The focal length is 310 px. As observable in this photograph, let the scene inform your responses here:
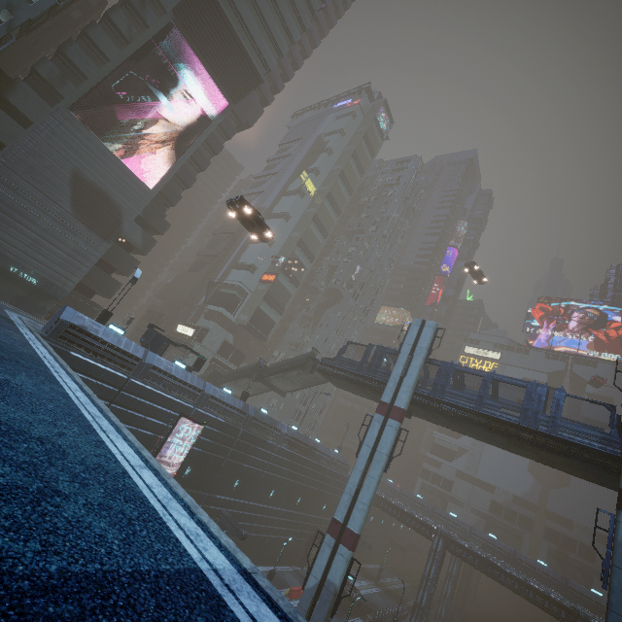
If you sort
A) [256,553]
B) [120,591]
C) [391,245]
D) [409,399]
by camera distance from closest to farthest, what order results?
[120,591] < [409,399] < [256,553] < [391,245]

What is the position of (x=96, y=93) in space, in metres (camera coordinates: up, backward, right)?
(29.18, -41.78, -28.79)

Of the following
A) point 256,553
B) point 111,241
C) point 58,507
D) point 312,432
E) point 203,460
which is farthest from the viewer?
point 312,432

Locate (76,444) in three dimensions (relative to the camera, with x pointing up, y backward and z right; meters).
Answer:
(-2.40, -5.58, -4.21)

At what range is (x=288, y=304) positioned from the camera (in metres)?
55.4

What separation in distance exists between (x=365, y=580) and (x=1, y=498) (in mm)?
60086

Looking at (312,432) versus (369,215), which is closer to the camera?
(312,432)

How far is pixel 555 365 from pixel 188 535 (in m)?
97.6

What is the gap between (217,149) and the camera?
38.7 metres

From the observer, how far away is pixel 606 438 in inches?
722

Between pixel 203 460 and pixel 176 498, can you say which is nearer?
pixel 176 498

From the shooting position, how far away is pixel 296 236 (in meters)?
55.4

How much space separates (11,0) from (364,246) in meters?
58.0

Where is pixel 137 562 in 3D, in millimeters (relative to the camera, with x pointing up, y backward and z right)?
(-2761, -3418, -1907)

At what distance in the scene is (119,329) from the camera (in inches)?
879

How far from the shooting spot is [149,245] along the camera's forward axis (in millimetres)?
34344

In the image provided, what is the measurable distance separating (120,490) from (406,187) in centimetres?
8350

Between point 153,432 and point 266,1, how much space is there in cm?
4547

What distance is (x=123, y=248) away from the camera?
108ft

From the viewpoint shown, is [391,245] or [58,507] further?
[391,245]

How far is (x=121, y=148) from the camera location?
44781mm

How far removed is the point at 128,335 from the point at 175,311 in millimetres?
12576

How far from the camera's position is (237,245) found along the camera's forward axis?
192 feet
